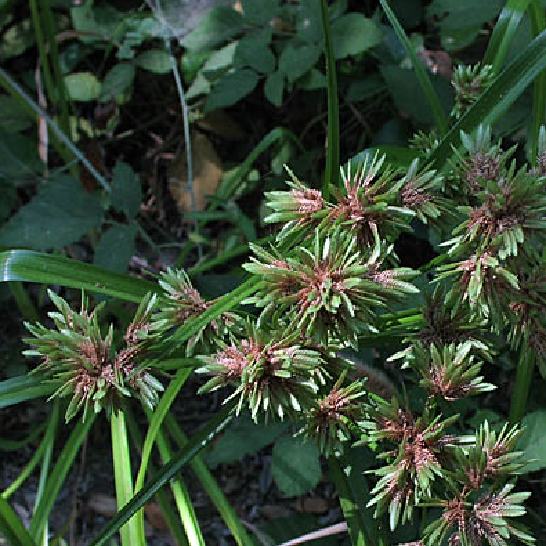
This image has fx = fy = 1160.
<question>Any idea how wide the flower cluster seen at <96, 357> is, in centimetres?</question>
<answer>4.3</answer>
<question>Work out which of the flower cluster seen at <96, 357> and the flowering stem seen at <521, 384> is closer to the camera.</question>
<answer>flower cluster</answer>
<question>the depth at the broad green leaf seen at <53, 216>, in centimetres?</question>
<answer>52.4</answer>
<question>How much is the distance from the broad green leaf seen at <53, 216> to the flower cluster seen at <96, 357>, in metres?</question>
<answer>0.199</answer>
